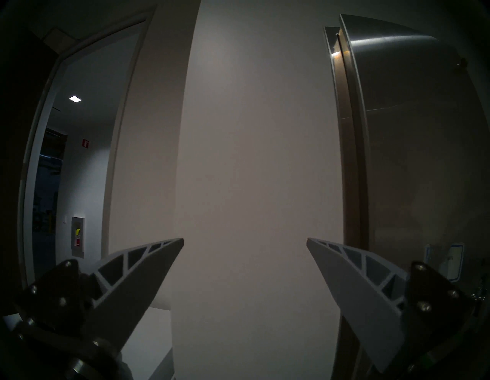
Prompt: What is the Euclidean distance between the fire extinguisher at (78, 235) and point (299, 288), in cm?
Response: 364.3

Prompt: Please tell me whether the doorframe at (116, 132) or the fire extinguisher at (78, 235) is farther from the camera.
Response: fire extinguisher

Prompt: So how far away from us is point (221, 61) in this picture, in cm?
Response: 34.6

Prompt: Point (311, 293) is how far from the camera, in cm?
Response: 26.5

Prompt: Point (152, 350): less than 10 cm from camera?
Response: no

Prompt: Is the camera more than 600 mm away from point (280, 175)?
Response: no

